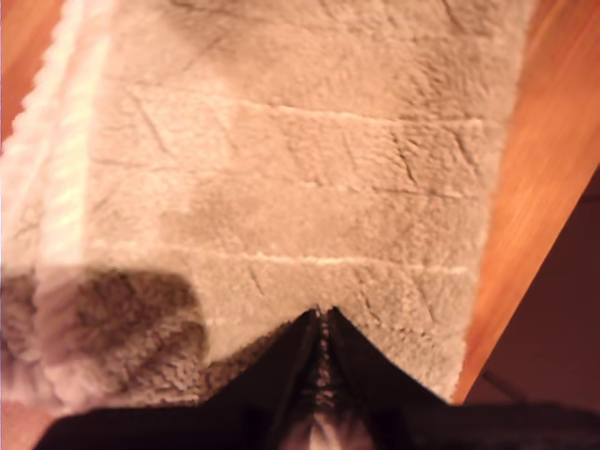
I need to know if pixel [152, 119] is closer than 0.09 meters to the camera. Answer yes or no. No.
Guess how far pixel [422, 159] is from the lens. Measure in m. I'd say 0.127 meters.
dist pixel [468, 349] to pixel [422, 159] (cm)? Close to 6.6 centimeters.
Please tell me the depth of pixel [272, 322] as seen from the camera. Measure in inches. It's 4.9 inches away.
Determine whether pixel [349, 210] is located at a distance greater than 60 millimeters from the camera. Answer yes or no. Yes.
